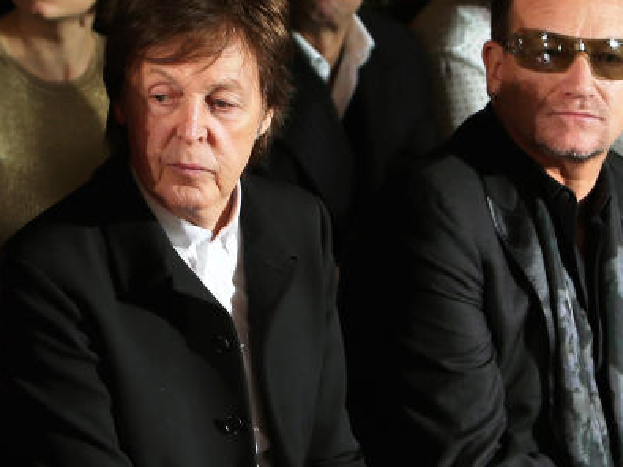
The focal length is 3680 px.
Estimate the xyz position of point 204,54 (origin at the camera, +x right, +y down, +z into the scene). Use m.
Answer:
(-0.15, -0.26, 5.34)

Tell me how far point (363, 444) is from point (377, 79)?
164 cm

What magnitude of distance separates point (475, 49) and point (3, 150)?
1559 millimetres

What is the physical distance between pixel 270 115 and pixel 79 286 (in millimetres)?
708

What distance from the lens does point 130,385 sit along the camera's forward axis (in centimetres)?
502

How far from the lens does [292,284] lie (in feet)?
17.7

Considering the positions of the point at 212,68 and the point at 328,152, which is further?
the point at 328,152

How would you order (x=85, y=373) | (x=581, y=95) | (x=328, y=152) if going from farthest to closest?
(x=328, y=152) → (x=581, y=95) → (x=85, y=373)

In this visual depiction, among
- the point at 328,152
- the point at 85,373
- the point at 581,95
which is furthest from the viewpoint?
the point at 328,152

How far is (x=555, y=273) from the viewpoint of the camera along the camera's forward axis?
19.2 feet

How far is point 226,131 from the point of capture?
17.4 feet

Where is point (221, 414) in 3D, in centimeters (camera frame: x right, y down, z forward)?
(-13, 25, 515)

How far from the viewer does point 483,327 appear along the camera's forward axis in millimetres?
5731

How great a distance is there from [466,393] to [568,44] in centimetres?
66

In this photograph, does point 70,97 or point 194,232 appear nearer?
point 194,232

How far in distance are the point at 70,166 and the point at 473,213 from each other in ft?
3.39

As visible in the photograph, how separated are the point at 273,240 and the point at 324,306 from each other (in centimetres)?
14

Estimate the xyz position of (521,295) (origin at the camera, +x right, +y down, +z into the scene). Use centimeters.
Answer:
(33, 10, 585)

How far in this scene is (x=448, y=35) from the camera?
7774mm

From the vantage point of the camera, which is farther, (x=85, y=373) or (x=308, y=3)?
(x=308, y=3)

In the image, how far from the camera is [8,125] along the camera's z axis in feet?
21.4

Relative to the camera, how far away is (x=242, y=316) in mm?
5381

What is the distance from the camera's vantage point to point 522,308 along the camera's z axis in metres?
5.84
